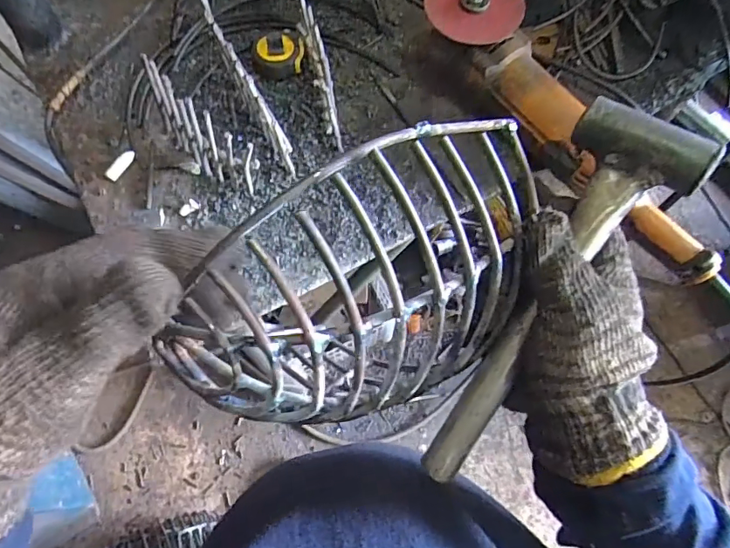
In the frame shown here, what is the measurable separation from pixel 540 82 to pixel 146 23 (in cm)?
46.2

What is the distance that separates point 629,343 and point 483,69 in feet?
1.129

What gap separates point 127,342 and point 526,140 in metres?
0.438

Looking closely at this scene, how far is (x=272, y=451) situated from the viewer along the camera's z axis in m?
1.260

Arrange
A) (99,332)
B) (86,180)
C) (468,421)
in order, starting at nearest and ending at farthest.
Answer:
(99,332) < (468,421) < (86,180)

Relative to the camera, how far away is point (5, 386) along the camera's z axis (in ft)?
0.587

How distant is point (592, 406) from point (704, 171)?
13.5 centimetres

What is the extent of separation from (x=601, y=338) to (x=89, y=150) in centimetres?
52.3

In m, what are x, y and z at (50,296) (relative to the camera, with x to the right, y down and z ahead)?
(-0.127, 0.009, 0.197)

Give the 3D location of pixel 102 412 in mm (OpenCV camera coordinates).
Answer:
(-689, 363, 1283)

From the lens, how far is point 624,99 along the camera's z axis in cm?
54.0

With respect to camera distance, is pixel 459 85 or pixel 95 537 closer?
pixel 459 85

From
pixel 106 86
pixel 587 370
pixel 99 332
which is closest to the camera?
pixel 99 332

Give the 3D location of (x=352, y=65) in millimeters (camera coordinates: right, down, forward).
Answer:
(-15, -245, 576)

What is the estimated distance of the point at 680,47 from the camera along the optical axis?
56.9cm

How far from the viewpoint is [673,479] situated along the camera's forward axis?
0.869 feet

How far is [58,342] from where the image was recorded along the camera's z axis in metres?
0.184

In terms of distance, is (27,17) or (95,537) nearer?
(27,17)

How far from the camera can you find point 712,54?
542mm

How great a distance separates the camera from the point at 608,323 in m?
0.250

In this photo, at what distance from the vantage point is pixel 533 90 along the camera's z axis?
486 millimetres

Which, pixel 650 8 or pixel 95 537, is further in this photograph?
pixel 95 537

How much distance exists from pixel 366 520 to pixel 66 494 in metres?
1.187
